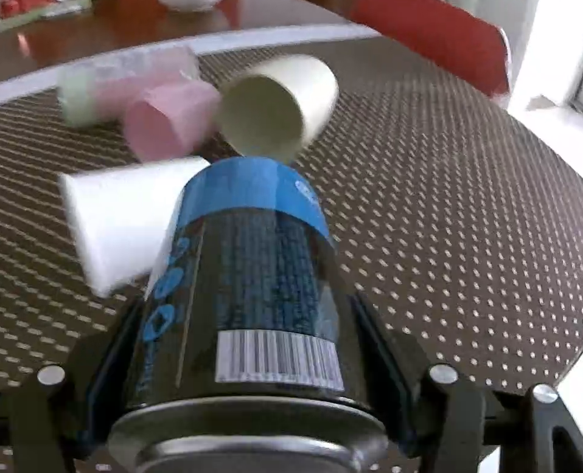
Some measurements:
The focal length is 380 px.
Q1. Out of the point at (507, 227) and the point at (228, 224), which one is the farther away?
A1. the point at (507, 227)

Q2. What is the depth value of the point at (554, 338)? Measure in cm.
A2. 20.9cm

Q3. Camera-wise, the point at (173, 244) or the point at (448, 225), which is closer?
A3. the point at (173, 244)

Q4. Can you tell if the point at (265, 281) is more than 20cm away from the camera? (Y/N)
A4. N

